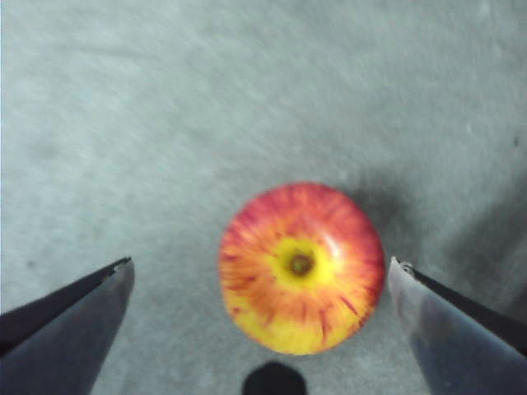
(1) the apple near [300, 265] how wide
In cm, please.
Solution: around 6.1 centimeters
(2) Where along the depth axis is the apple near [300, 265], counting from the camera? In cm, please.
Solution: around 13.6 centimeters
